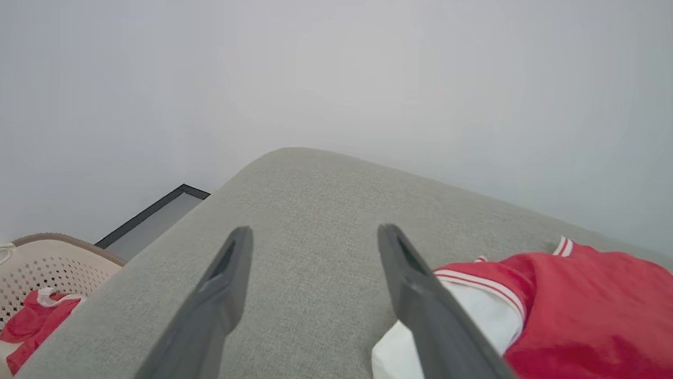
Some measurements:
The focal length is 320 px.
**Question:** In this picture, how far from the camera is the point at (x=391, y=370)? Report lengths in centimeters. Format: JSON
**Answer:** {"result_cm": 21.0}

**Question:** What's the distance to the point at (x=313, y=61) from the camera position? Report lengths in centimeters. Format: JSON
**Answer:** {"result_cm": 56.5}

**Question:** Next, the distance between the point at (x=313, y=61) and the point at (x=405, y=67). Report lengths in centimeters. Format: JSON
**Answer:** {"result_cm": 16.4}

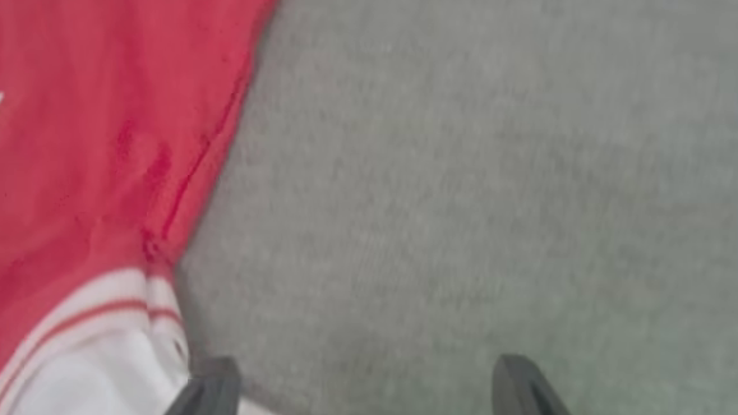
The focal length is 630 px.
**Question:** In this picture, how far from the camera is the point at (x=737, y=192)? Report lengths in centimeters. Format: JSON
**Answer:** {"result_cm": 15.3}

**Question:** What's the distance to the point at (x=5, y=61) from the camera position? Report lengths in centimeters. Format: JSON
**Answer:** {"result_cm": 20.2}

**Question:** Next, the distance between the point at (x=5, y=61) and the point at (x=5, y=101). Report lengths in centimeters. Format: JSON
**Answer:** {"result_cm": 1.7}

